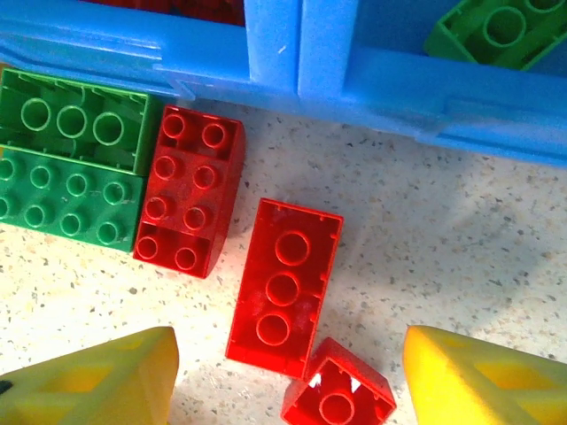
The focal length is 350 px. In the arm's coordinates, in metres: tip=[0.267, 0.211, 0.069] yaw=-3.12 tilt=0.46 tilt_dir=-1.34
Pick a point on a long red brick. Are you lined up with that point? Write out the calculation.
Long red brick: at (285, 285)
Spot straight below the gripper: (300, 305)
Offset right in the image ~ -0.006 m
Offset up in the image ~ 0.007 m
Image right, in the arm's axes = (cos(yaw), sin(yaw)) = (cos(-3.12), sin(-3.12)) = (-1.000, -0.022)
Image up, in the arm's axes = (-sin(yaw), cos(yaw)) = (0.022, -1.000)
Move = offset right * image right + offset up * image up = -0.006 * (-1.000, -0.022) + 0.007 * (0.022, -1.000) = (0.006, -0.007) m
Goal = tip + move = (0.267, 0.211) + (0.006, -0.007) = (0.273, 0.204) m
Distance to move = sqrt(0.006**2 + (-0.007)**2) = 0.009 m
Lined up (within 0.02 m)? 0.009 < 0.02, so yes
